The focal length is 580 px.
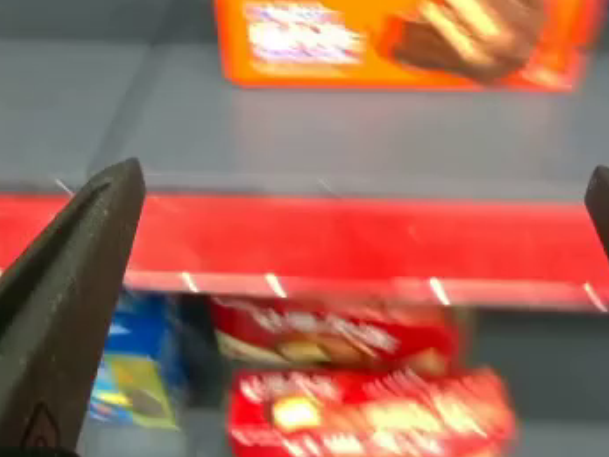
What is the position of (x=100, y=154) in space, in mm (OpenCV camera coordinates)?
(-94, -34, 271)

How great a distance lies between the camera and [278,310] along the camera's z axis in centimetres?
62.5

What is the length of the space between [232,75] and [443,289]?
0.492ft

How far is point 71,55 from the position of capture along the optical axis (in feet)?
1.08

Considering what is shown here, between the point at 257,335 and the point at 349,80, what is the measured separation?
0.42m

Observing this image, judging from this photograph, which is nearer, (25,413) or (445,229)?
(25,413)

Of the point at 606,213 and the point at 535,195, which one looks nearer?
the point at 606,213

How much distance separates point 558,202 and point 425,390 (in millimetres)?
384

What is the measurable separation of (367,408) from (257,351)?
159 millimetres

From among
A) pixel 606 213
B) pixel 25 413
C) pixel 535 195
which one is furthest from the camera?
pixel 535 195

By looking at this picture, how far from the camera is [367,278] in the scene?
0.904 feet

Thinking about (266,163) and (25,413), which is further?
(266,163)

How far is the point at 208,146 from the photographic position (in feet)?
0.89

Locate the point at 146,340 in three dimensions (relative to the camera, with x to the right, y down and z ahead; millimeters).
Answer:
(-151, 106, 568)

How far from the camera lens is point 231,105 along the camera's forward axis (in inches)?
11.51

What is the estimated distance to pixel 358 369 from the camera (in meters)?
0.67

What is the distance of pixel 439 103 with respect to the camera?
0.959 feet

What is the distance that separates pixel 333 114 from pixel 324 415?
1.219 feet

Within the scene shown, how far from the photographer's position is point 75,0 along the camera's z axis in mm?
374

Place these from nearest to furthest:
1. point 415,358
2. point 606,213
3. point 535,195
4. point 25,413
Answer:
1. point 25,413
2. point 606,213
3. point 535,195
4. point 415,358

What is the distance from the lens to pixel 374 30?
0.910 ft

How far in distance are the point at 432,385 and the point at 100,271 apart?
0.54m

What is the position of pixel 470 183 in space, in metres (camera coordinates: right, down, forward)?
(0.074, -0.020, 0.255)
